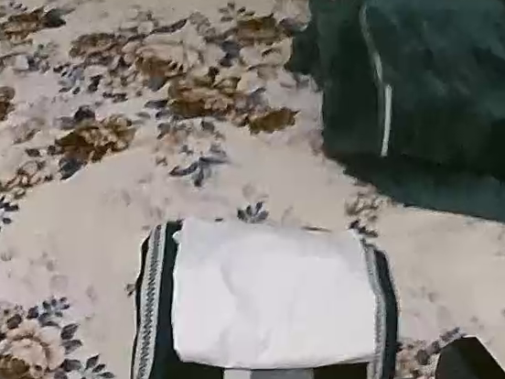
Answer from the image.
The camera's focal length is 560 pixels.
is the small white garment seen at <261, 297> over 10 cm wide yes
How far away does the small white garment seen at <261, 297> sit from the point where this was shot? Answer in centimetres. 60.9 cm
